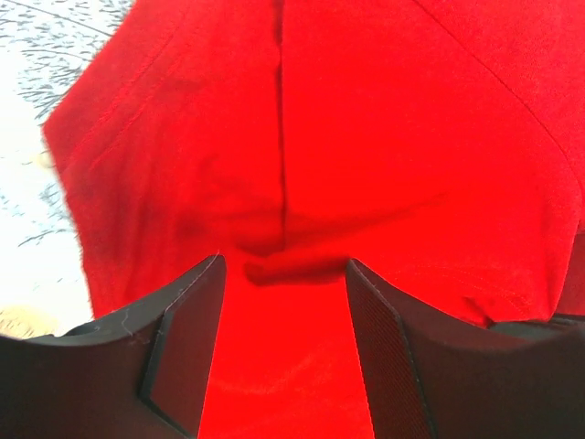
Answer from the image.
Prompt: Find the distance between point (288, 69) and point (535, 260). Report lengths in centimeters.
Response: Looks like 15.7 centimeters.

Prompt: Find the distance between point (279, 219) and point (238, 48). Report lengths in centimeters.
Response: Looks like 7.4 centimeters.

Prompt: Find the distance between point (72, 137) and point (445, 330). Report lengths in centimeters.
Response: Looks like 14.3 centimeters.

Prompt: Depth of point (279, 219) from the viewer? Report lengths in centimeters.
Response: The camera is 16.7 centimeters from point (279, 219).

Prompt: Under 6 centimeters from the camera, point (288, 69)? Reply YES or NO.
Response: NO

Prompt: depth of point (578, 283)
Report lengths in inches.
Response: Looks like 9.0 inches.

